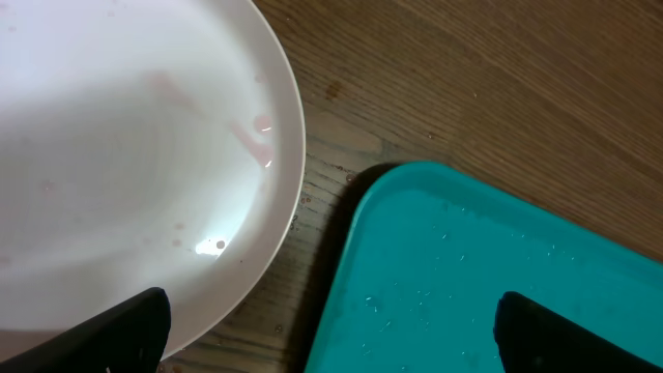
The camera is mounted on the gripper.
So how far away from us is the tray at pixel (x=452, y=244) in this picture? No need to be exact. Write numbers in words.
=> Two hundred eighteen millimetres
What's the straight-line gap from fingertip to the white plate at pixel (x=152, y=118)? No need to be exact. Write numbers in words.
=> One hundred twenty-four millimetres
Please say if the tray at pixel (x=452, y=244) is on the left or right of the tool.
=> Right
